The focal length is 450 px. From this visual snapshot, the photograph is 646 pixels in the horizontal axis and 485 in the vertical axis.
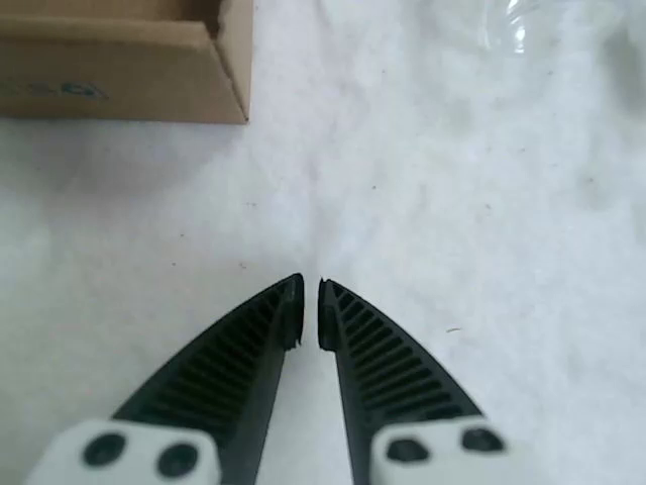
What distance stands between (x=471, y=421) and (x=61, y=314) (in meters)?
0.128

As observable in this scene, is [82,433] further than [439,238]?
No

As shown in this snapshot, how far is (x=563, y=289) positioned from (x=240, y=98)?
12.3 centimetres

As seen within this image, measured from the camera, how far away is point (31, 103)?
0.429 feet

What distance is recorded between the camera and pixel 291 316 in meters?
0.123

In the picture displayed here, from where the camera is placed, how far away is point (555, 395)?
6.06 inches

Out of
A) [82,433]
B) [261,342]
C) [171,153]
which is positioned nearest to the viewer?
[82,433]

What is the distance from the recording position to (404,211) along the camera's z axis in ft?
0.507

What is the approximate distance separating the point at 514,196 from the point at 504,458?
0.343ft

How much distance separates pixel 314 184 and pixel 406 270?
0.042 m

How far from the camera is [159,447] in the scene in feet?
0.235

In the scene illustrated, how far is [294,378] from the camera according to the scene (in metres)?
0.151

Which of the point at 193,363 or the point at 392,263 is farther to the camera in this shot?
the point at 392,263

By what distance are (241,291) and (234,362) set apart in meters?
0.051

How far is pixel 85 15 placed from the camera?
0.145m

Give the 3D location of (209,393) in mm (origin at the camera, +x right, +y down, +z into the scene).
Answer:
(-24, 30, 91)

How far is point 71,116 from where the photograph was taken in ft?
0.470

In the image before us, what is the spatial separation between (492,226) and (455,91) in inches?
1.91

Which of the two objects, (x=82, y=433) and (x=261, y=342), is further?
(x=261, y=342)

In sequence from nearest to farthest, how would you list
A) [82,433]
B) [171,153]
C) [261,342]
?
[82,433] → [261,342] → [171,153]

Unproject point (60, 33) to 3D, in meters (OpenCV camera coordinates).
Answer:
(-0.054, -0.041, 0.090)

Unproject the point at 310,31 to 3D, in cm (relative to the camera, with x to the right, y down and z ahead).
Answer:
(-0.7, -7.2, 15.6)

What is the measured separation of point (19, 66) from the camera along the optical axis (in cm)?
10.3
